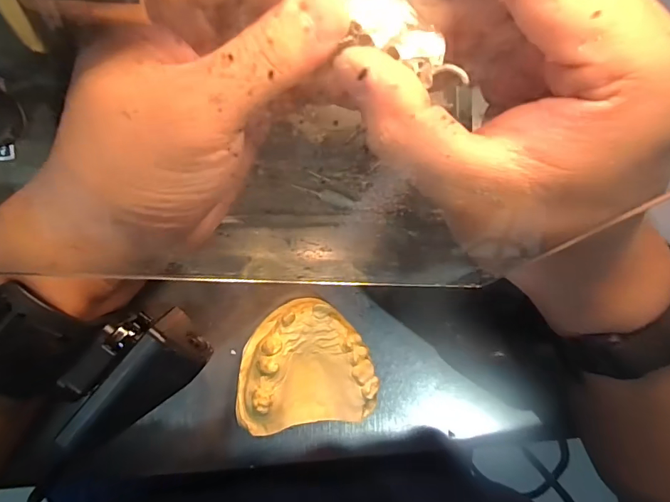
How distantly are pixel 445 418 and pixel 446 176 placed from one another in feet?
0.609

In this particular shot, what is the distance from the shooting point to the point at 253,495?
0.906 feet

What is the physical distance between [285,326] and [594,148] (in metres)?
0.149

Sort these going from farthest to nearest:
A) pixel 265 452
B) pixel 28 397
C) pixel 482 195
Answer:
1. pixel 265 452
2. pixel 28 397
3. pixel 482 195

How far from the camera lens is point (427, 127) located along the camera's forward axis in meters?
0.124

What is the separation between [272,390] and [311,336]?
0.106 ft

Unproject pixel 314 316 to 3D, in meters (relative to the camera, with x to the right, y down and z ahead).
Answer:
(-0.010, 0.033, 0.218)

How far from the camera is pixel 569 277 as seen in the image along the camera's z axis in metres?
0.158

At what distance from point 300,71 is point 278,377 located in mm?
144

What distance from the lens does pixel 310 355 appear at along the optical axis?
0.753ft

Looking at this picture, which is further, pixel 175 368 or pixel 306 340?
pixel 306 340

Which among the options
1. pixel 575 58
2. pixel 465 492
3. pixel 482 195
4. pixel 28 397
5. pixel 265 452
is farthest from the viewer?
pixel 465 492

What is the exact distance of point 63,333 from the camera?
0.158 meters

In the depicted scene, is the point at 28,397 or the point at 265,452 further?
the point at 265,452

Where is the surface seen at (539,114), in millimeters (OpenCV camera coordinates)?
(57, -38, 124)

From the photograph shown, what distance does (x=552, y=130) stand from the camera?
0.394 feet

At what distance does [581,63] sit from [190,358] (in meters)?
0.175

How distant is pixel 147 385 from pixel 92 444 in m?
0.044

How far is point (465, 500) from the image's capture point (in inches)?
12.86

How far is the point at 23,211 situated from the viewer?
0.147 meters

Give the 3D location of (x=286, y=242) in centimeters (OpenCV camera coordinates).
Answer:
(-2.7, -0.5, 24.2)

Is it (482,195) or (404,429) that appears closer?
(482,195)

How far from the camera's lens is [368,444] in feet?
0.842
